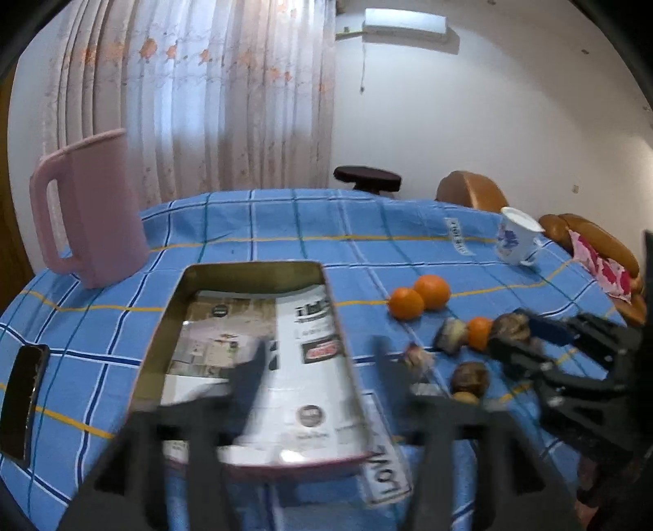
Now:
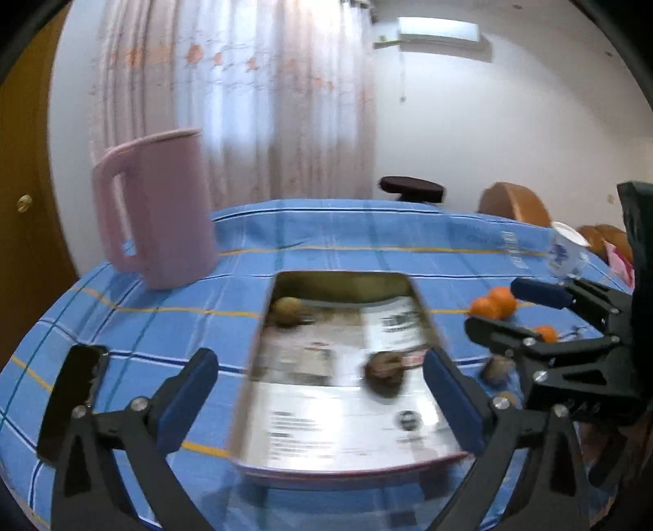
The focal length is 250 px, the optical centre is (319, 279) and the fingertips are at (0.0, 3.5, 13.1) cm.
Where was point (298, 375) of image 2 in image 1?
[204, 368]
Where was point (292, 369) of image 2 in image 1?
[199, 361]
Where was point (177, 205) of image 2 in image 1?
[103, 207]
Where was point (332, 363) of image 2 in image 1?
[237, 355]
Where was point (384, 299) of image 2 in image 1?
[298, 288]
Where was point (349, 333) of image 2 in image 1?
[260, 324]
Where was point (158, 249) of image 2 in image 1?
[89, 250]
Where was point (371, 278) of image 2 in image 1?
[281, 268]
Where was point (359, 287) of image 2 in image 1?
[270, 278]
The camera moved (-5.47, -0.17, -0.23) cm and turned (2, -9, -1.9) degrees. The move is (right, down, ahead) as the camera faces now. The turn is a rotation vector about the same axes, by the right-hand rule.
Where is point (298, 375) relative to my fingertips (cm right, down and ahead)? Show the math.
Same point in image 1: (204, 368)
Lens distortion: too large to triangulate
Depth by eye ≈ 20.1 cm
Right of the camera ≈ -1.8 cm
Down from the camera ≈ 8.2 cm
From the fingertips = (right, down, depth) − fingertips = (-1.8, 8.2, 20.1) − (0.0, 3.5, 13.1) = (-1.8, 4.7, 7.0) cm
Would the fingertips close on that exact spot? no
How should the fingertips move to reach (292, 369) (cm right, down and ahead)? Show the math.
Same point in image 1: (199, 361)
Lens distortion: too large to triangulate
Depth by eye ≈ 20.7 cm
Right of the camera ≈ -2.3 cm
Down from the camera ≈ 7.8 cm
From the fingertips = (right, down, depth) − fingertips = (-2.3, 7.8, 20.7) − (0.0, 3.5, 13.1) = (-2.3, 4.3, 7.6) cm
Would the fingertips close on that exact spot? no
